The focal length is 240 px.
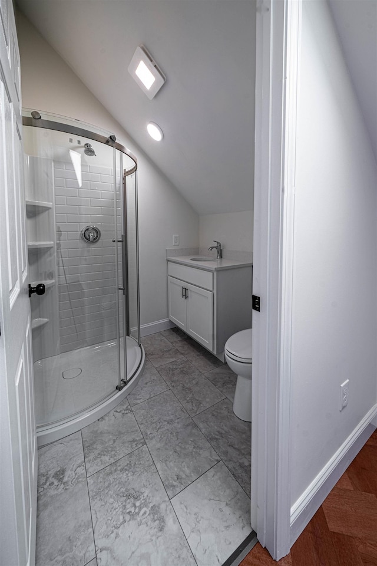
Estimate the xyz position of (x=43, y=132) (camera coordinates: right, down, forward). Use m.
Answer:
(-0.86, -0.90, 1.45)

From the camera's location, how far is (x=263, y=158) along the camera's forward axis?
0.76m

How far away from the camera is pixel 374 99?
1.02m

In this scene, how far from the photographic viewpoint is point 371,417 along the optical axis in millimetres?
1418

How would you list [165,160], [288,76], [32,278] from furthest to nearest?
1. [165,160]
2. [32,278]
3. [288,76]

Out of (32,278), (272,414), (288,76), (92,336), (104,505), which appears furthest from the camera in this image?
(92,336)

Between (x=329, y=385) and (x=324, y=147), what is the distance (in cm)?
96

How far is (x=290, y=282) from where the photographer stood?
0.77m

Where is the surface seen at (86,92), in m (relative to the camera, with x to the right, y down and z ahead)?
(-0.93, -1.74, 2.23)

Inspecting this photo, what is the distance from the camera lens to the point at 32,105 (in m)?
1.99

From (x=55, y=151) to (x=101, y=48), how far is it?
0.94 m

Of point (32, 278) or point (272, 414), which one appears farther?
point (32, 278)

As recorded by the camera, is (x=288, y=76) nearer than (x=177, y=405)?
Yes

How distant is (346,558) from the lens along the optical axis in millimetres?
877

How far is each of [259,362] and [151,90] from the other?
6.62 feet

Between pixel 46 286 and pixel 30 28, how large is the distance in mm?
2134

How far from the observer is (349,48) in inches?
37.2

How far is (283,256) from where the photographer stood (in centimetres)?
74

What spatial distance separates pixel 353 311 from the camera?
3.85ft

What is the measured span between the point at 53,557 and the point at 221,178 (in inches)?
96.6

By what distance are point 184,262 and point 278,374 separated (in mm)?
1757

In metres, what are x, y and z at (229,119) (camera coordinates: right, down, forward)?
(0.28, -1.10, 1.65)

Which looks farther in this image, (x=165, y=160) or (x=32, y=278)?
(x=165, y=160)
